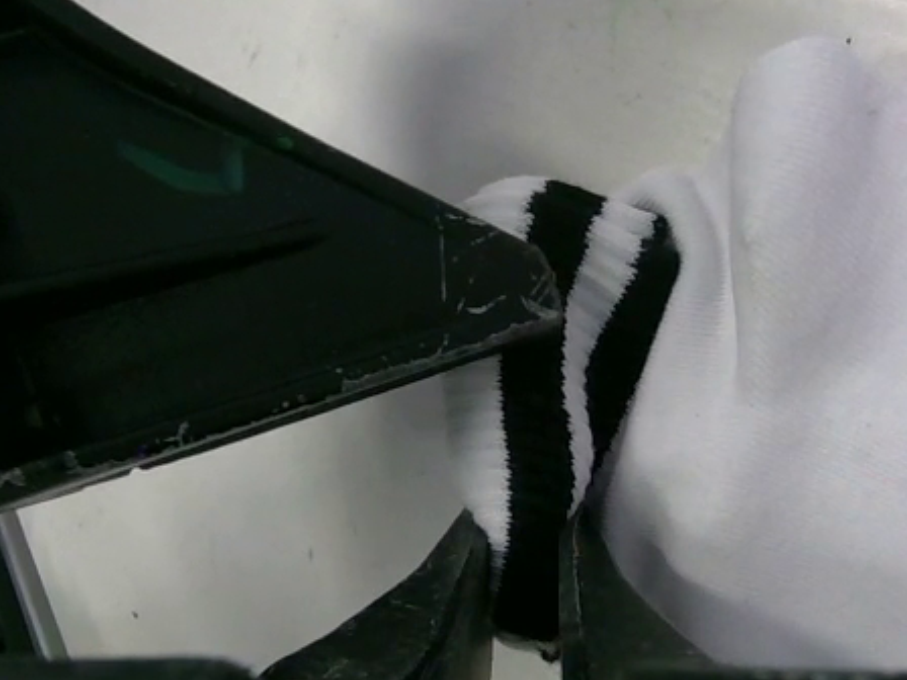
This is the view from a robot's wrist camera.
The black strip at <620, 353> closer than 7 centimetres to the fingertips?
Yep.
